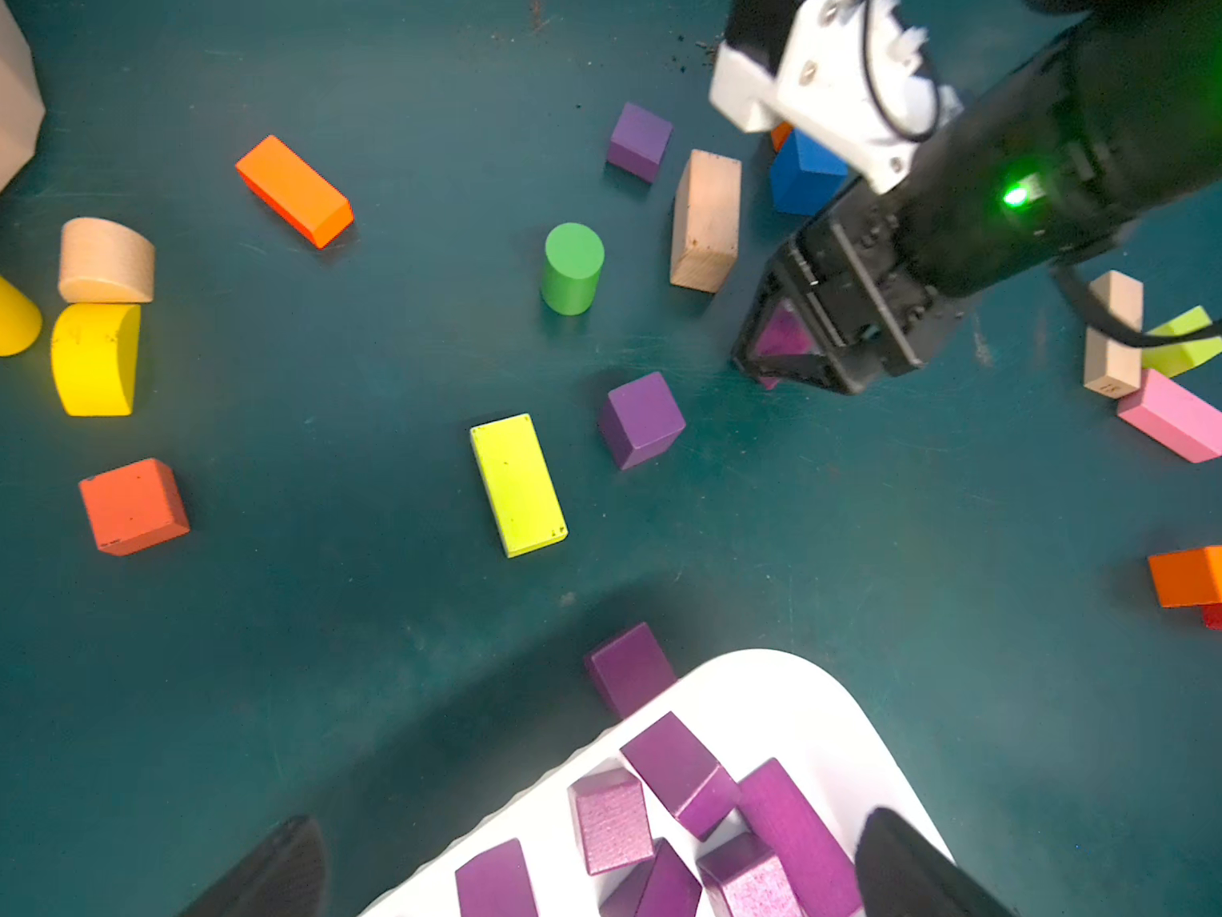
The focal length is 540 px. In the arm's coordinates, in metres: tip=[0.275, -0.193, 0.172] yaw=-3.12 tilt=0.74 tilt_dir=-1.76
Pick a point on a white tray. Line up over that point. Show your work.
White tray: pixel (814, 737)
Where the gripper would land: (524, 726)
Offset right in the picture ≈ 0.127 m
Offset up in the picture ≈ -0.005 m
Picture right, in the arm's axes = (cos(yaw), sin(yaw)) = (cos(-3.12), sin(-3.12)) = (-1.000, -0.022)
Picture up, in the arm's axes = (-sin(yaw), cos(yaw)) = (0.022, -1.000)
Move = offset right * picture right + offset up * picture up = 0.127 * (-1.000, -0.022) + (-0.005) * (0.022, -1.000) = (-0.127, 0.002) m
Goal = tip + move = (0.275, -0.193) + (-0.127, 0.002) = (0.148, -0.191) m
Distance to move = sqrt((-0.127)^2 + 0.002^2) = 0.127 m
Already lined up (within 0.02 m)? 0.127 >= 0.02, so no
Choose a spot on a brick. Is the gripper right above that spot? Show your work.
Brick: pixel (131, 497)
Where the gripper would land: (524, 726)
Offset right in the picture ≈ -0.167 m
Offset up in the picture ≈ 0.089 m
Picture right, in the arm's axes = (cos(yaw), sin(yaw)) = (cos(-3.12), sin(-3.12)) = (-1.000, -0.022)
Picture up, in the arm's axes = (-sin(yaw), cos(yaw)) = (0.022, -1.000)
Move = offset right * picture right + offset up * picture up = -0.167 * (-1.000, -0.022) + 0.089 * (0.022, -1.000) = (0.169, -0.085) m
Goal = tip + move = (0.275, -0.193) + (0.169, -0.085) = (0.444, -0.278) m
Distance to move = sqrt(0.169^2 + (-0.085)^2) = 0.189 m
Lined up (within 0.02 m)? 0.189 >= 0.02, so no
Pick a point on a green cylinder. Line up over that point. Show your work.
Green cylinder: pixel (574, 247)
Where the gripper would land: (524, 726)
Offset right in the picture ≈ 0.016 m
Offset up in the picture ≈ 0.211 m
Picture right, in the arm's axes = (cos(yaw), sin(yaw)) = (cos(-3.12), sin(-3.12)) = (-1.000, -0.022)
Picture up, in the arm's axes = (-sin(yaw), cos(yaw)) = (0.022, -1.000)
Move = offset right * picture right + offset up * picture up = 0.016 * (-1.000, -0.022) + 0.211 * (0.022, -1.000) = (-0.011, -0.211) m
Goal = tip + move = (0.275, -0.193) + (-0.011, -0.211) = (0.264, -0.404) m
Distance to move = sqrt((-0.011)^2 + (-0.211)^2) = 0.211 m
Already lined up (within 0.02 m)? 0.211 >= 0.02, so no
